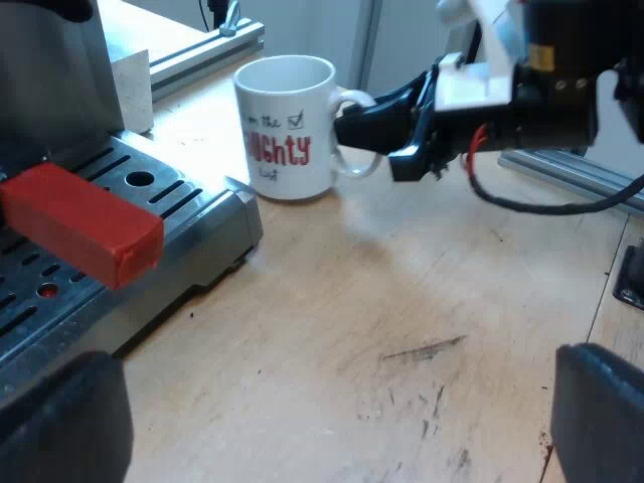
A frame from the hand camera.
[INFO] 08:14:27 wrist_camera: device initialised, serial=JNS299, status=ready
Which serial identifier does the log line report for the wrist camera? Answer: The log line reports the serial identifier JNS299.
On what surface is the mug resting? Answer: The mug is resting on a wooden tabletop.
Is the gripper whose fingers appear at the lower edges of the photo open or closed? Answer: It is open.
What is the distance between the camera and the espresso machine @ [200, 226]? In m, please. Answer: 0.397
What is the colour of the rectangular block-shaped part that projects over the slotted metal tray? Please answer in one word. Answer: Red
